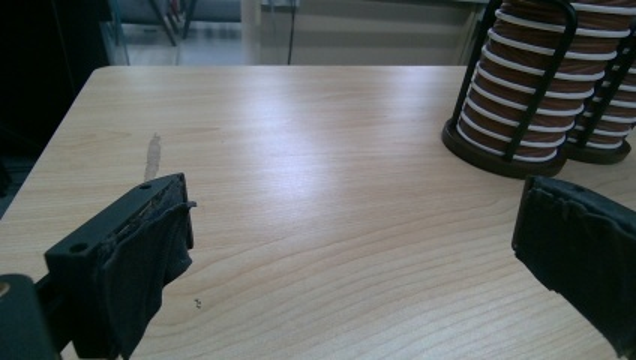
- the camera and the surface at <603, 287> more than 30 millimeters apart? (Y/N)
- Y.
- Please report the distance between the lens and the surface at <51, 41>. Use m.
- 1.024 meters.
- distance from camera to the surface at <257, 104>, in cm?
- 34.9 centimeters.
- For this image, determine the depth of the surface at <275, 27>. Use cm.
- 150.4 centimeters.
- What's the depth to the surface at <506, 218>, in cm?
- 22.7 centimeters.
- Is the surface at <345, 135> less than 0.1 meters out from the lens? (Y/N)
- N.
